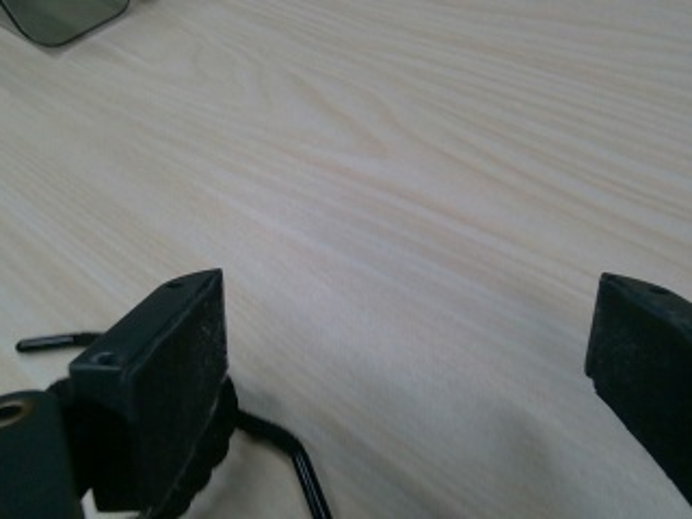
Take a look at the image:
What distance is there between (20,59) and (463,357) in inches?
10.03

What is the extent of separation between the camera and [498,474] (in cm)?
11.3

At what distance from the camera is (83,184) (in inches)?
7.14

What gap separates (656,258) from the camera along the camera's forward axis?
0.469 feet

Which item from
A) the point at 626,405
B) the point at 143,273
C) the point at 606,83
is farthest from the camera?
the point at 606,83

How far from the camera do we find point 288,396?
5.04 inches

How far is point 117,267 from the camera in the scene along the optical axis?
0.158 metres

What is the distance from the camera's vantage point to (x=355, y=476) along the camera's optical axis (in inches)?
4.54

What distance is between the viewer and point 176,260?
157mm

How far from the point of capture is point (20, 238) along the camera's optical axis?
168 millimetres

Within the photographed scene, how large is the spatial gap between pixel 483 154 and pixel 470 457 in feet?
0.355

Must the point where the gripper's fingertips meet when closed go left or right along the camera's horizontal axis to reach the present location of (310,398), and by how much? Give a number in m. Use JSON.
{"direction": "left", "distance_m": 0.022}

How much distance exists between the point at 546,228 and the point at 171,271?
0.123 meters

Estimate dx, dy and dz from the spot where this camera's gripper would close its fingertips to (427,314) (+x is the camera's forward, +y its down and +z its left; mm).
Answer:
(27, 10, -12)

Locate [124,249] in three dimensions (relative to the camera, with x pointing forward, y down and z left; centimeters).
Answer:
(16.2, -0.3, 7.5)

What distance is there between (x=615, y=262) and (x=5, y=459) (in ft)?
0.501

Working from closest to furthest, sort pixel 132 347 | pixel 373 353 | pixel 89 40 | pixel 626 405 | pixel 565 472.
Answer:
pixel 132 347
pixel 626 405
pixel 565 472
pixel 373 353
pixel 89 40

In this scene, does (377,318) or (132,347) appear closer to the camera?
(132,347)

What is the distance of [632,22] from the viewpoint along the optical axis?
217 mm

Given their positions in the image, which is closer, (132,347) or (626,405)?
(132,347)

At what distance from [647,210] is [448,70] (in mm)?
102

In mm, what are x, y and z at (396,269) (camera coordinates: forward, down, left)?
(148, 3, -16)

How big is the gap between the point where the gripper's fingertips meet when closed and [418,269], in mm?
37

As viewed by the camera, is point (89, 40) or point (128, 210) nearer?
point (128, 210)

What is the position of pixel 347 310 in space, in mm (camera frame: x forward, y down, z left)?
(142, 15, 0)

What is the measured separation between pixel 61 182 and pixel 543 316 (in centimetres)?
17.9

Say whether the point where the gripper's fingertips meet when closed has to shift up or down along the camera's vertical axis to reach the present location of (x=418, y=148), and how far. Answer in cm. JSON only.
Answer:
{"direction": "up", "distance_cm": 4.9}
